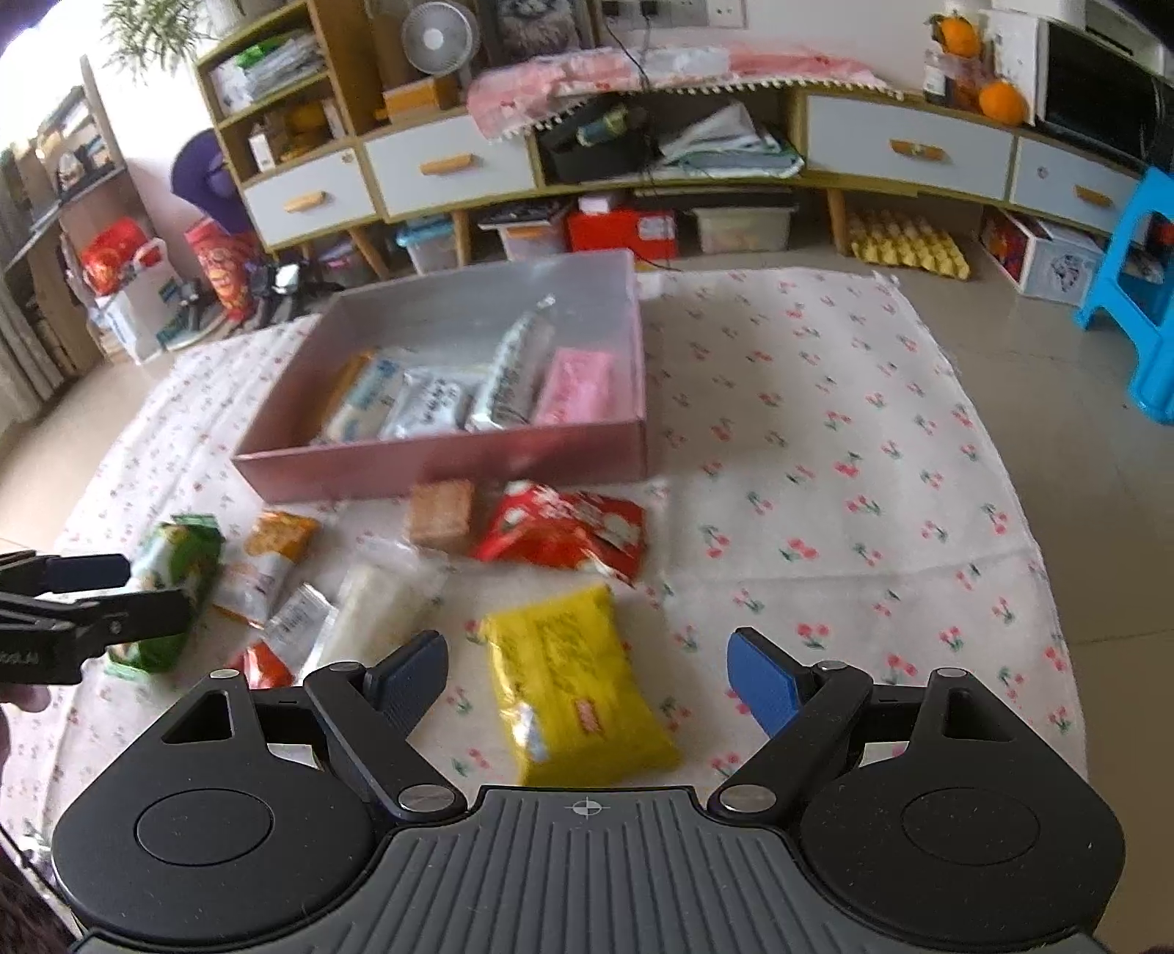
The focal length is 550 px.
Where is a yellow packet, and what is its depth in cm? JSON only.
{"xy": [580, 726], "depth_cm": 19.1}
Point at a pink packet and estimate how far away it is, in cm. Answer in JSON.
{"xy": [577, 395], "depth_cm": 30.1}
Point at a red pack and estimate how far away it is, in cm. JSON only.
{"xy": [540, 525], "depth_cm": 25.1}
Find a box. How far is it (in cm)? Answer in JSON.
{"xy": [454, 316], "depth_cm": 42.2}
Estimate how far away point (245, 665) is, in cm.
23.2
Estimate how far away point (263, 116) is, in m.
0.914
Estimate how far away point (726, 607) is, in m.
0.235
